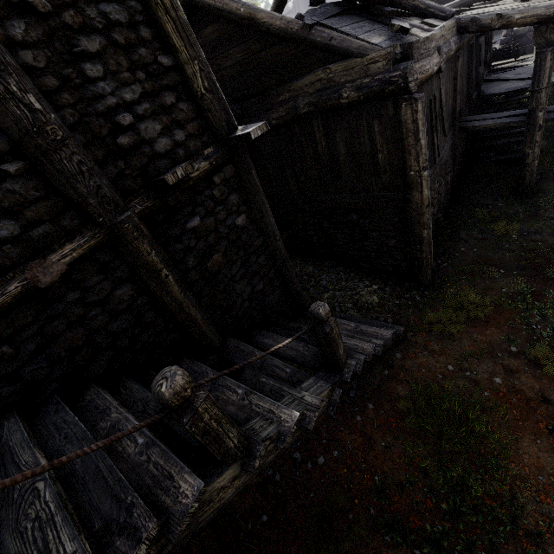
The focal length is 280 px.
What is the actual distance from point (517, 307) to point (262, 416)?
22.1 ft

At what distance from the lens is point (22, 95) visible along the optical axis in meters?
2.65

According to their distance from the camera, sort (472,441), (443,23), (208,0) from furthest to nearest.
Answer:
(443,23)
(208,0)
(472,441)

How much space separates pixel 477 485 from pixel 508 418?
138 cm

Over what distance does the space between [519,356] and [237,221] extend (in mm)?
6297

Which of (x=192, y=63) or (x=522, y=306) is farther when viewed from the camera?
(x=522, y=306)

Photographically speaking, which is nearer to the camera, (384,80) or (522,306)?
(384,80)

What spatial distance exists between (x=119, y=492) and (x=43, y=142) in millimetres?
3267

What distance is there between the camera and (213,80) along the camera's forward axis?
4234mm

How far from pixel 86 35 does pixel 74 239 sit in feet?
7.53

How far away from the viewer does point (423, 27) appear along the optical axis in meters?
6.88

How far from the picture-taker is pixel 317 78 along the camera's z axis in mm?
6281

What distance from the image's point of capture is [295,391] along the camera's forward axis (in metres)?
3.64

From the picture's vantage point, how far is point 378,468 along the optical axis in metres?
4.90

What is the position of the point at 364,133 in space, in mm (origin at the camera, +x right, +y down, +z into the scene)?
(2012, -3281, 6344)

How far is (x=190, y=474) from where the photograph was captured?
2.19 meters

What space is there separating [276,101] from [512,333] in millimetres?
7826

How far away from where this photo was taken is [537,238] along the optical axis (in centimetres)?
789

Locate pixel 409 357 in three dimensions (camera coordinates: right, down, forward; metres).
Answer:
(3.00, 1.81, 6.26)

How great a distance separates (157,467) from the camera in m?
2.34

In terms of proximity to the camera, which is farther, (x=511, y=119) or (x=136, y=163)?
(x=511, y=119)

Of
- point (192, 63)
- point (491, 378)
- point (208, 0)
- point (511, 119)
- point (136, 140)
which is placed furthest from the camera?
point (511, 119)

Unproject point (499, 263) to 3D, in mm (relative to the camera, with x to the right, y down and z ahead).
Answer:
(6096, -368, 7605)
